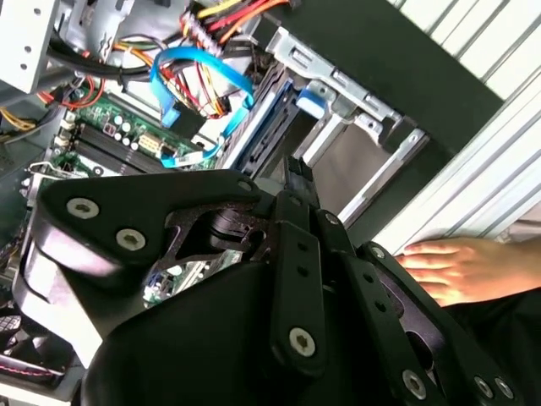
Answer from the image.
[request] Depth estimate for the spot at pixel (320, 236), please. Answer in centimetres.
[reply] 11.9
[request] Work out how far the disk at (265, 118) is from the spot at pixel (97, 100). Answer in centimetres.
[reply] 21.1
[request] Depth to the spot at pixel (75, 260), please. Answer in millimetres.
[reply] 67
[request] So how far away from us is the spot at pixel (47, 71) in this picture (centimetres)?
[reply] 26.5
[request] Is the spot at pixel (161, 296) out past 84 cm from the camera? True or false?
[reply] False.
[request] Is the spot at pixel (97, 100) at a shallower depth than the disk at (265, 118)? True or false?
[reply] False.
